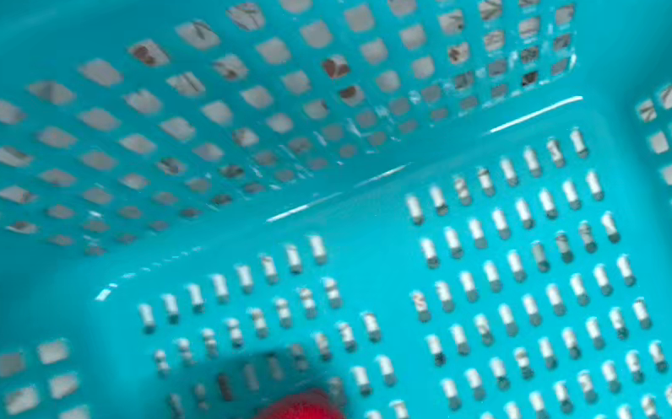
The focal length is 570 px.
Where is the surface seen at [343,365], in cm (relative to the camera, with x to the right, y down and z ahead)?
(0.4, 5.1, 20.3)

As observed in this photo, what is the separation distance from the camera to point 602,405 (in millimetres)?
179

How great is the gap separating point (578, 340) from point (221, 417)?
12.6 cm

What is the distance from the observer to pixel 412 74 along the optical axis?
159 millimetres

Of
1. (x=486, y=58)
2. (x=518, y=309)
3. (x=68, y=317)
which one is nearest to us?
(x=486, y=58)

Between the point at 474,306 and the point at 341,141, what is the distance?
0.069 metres

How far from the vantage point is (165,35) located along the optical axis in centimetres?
12.9

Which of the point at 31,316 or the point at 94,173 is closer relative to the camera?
the point at 94,173

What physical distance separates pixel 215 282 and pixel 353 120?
78mm

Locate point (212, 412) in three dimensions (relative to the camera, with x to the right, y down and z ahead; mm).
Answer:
(-39, 66, 214)

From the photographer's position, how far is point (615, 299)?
18.0 cm

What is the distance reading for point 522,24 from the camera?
148 mm

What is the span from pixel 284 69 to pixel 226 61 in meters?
0.013

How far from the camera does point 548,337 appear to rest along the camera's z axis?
0.608 ft

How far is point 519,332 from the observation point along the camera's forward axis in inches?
7.40

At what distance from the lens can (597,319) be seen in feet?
0.595

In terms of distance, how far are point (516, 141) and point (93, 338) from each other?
0.156 meters

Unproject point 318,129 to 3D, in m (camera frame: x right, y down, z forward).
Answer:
(-0.003, -0.022, 0.173)

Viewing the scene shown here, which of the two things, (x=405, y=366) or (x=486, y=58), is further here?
(x=405, y=366)

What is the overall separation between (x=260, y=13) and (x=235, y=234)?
0.302 feet

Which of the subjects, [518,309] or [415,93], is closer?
[415,93]

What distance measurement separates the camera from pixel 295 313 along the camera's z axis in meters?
0.208

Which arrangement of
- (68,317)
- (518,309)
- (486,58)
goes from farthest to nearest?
(68,317) → (518,309) → (486,58)
